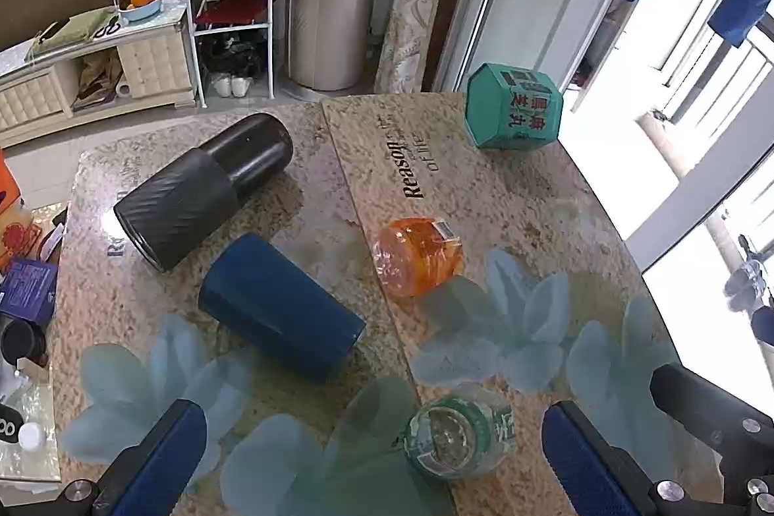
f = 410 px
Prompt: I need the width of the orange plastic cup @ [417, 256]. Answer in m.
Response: 0.076m

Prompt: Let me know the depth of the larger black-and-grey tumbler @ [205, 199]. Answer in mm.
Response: 314mm

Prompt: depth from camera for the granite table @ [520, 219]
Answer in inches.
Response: 17.1in

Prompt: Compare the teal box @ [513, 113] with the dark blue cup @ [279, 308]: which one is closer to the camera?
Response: The dark blue cup

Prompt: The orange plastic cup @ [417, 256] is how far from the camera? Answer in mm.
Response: 314mm

